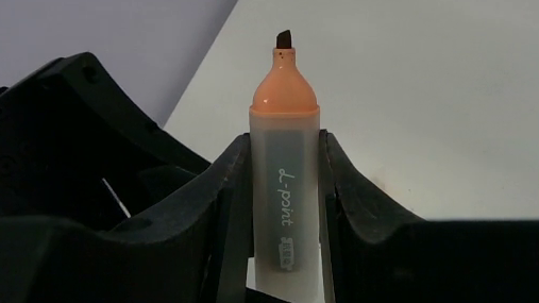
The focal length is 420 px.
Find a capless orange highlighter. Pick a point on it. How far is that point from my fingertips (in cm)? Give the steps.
Where the fingertips would meet: at (287, 144), depth ≈ 14.9 cm
Capless orange highlighter: at (284, 108), depth ≈ 13.1 cm
Forward = object depth - fingertip depth = 13.1 - 14.9 = -1.8 cm
Right of the fingertips ≈ 0.0 cm
Down from the fingertips ≈ -1.3 cm
Total distance = √(forward² + right² + down²) = √((-1.8)² + 0.0² + (-1.3)²) = 2.2 cm
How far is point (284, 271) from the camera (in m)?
0.136
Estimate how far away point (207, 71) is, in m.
0.599
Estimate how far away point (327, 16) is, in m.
0.512
